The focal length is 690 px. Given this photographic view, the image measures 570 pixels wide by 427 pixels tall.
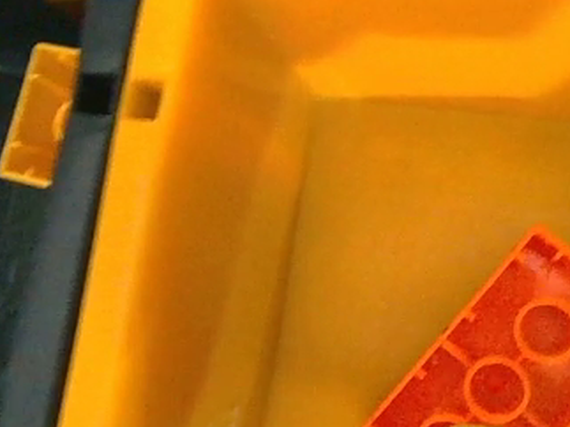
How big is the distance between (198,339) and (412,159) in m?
0.076

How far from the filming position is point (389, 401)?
14.5 cm

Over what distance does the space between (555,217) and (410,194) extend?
3.5 cm

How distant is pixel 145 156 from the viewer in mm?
109

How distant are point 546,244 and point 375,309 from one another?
4.7 cm

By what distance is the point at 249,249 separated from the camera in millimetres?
146

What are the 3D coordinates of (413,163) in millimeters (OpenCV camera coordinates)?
(32, -13, 172)

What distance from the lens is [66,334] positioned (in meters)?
0.109

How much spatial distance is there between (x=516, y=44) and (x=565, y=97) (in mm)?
29

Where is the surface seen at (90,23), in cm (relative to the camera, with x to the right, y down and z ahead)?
(-3.2, -3.2, 11.5)

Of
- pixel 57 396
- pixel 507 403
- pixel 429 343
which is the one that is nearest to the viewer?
pixel 57 396

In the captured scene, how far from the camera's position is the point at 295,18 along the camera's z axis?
0.127 metres

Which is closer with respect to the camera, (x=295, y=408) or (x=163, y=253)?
(x=163, y=253)

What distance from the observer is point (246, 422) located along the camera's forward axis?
15.7 cm

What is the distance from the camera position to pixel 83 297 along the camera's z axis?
0.361 ft

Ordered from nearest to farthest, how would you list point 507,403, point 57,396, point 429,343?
point 57,396 → point 507,403 → point 429,343

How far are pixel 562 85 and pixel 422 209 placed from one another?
47 mm

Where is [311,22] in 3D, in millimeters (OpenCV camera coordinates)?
(5, -36, 128)

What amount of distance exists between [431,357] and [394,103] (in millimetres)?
63

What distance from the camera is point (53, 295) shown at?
0.361ft

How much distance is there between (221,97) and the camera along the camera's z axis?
4.80 inches

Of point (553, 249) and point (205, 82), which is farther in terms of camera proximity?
point (553, 249)

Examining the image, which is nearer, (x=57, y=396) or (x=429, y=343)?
(x=57, y=396)
